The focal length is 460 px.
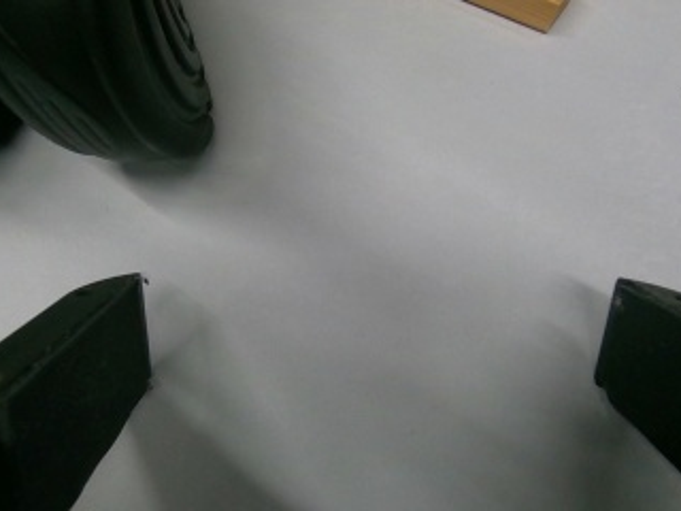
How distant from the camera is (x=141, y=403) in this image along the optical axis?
0.360 ft

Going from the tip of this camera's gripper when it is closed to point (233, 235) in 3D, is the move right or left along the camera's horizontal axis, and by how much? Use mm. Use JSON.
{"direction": "left", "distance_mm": 35}

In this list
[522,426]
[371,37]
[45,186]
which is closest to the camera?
[522,426]

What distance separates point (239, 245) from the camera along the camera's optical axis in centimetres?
12.5

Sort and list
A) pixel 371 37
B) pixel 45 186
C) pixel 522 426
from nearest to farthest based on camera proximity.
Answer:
pixel 522 426 → pixel 45 186 → pixel 371 37

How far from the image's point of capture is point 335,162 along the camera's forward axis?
136 millimetres

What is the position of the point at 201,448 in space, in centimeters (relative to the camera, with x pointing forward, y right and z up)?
(10.7, -3.3, -4.5)

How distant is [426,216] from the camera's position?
130 millimetres

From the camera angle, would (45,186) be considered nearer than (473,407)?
No

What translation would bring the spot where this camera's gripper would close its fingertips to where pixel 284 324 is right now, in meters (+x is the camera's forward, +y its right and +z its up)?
(0.005, -0.019, -0.011)

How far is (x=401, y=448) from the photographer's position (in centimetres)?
10.7

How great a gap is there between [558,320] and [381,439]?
54 millimetres

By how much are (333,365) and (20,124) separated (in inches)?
4.78

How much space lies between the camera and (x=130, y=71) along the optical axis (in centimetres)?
9.1

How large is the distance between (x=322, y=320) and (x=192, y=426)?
40mm

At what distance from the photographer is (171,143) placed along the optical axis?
0.380ft

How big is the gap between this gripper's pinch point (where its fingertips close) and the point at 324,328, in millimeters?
16

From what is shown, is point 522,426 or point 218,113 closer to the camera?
point 522,426

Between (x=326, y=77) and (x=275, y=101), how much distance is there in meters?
0.018

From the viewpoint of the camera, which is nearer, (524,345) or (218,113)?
(524,345)

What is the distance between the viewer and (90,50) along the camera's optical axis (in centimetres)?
8.2

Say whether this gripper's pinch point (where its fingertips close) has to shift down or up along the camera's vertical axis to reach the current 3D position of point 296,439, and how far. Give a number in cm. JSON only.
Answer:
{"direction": "down", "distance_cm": 3.7}

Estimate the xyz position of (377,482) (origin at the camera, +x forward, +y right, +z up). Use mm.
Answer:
(105, 8, -51)

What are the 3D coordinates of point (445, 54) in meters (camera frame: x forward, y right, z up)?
(0.152, 0.034, 0.066)

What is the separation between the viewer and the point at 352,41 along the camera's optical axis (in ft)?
0.506

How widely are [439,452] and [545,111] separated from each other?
105 mm

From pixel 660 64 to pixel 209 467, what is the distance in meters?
0.179
